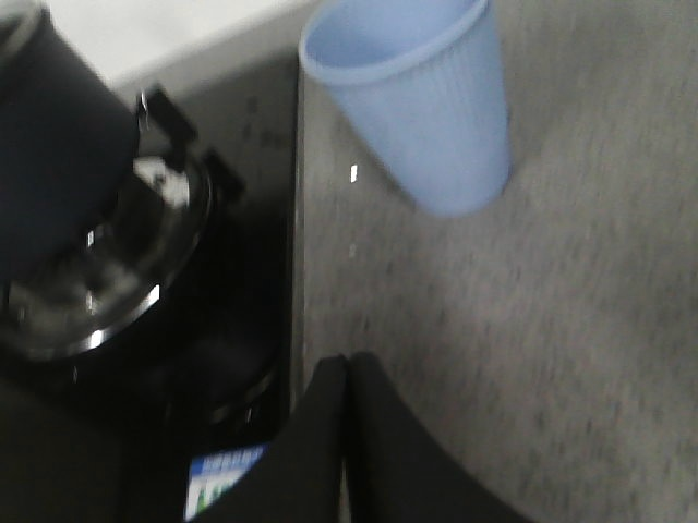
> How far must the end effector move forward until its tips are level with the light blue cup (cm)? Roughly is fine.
11 cm more.
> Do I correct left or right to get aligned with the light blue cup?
Right, as far as I can tell.
